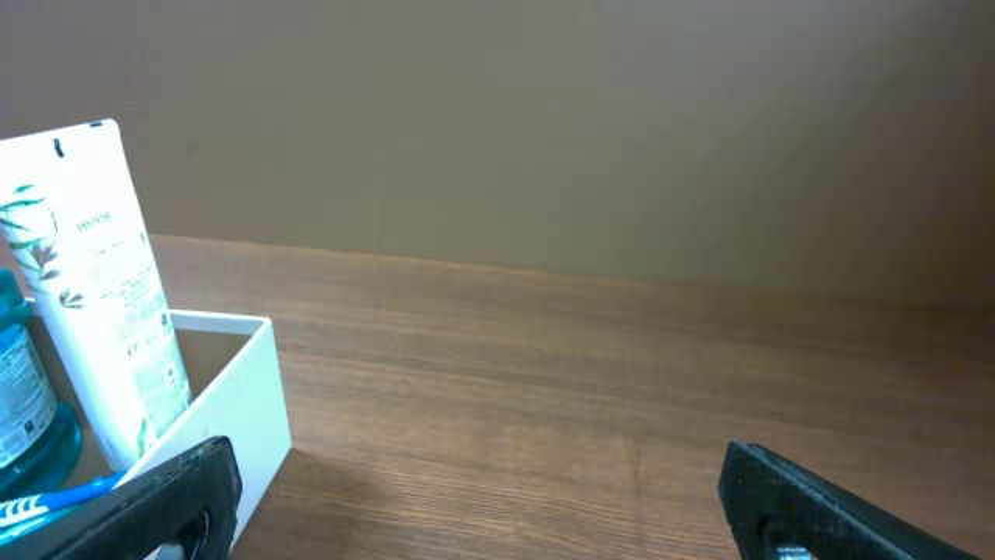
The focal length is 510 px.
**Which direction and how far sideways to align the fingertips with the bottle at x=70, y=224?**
Left 7.5in.

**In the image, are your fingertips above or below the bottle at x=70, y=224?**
Below.

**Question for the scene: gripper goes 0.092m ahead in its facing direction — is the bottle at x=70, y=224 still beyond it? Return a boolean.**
True

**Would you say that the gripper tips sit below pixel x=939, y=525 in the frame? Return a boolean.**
False.

